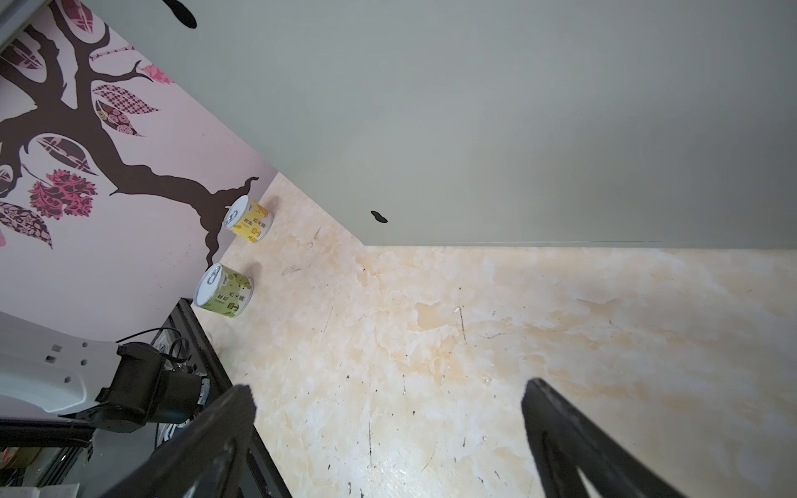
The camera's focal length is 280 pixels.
<question>I'd like to know the width of the green can near (222, 294). Roughly is fine.</question>
<answer>Approx. 0.09 m.</answer>
<question>Does a 0.07 m opening suffice to grasp the yellow can near (247, 220) across its width? (Y/N)</question>
<answer>N.</answer>
<question>How far is the green can near (222, 294) from the yellow can near (247, 220)? Roughly is fine.</question>
<answer>Approx. 0.15 m.</answer>
<question>Range to the green can near (222, 294)? Roughly is fine.</question>
<answer>Approx. 0.47 m.</answer>
